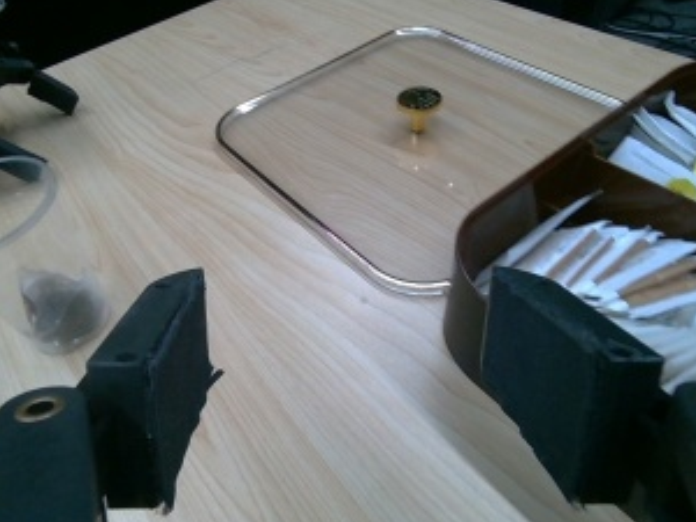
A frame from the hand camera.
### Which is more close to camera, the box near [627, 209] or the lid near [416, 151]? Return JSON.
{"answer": "box"}

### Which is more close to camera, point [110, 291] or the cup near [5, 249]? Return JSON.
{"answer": "cup near [5, 249]"}

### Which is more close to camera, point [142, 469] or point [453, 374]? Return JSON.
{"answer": "point [142, 469]"}

